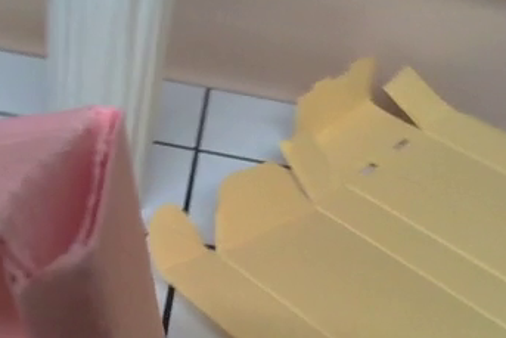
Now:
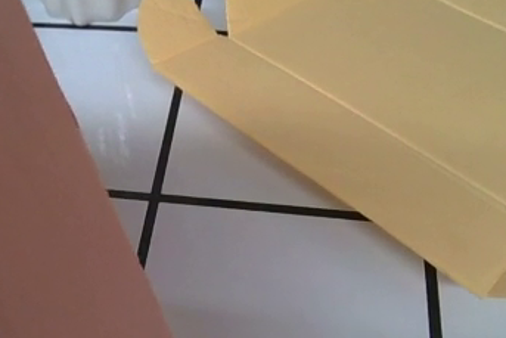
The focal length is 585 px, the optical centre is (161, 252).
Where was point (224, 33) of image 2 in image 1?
[212, 248]
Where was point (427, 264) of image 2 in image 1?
out of view
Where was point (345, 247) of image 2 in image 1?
out of view
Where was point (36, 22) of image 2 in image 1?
hidden
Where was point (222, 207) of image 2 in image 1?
out of view
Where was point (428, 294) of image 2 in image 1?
out of view
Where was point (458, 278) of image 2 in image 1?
out of view
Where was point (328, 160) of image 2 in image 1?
out of view
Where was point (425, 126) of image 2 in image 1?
out of view
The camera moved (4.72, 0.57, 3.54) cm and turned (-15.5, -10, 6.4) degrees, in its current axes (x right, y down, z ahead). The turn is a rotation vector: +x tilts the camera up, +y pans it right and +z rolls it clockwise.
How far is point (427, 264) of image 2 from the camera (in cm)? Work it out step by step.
Match in image 1: out of view, so can't triangulate
Depth by eye: about 20.0 cm
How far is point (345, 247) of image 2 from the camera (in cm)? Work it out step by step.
Match in image 1: out of view, so can't triangulate
Depth by eye: about 20.6 cm
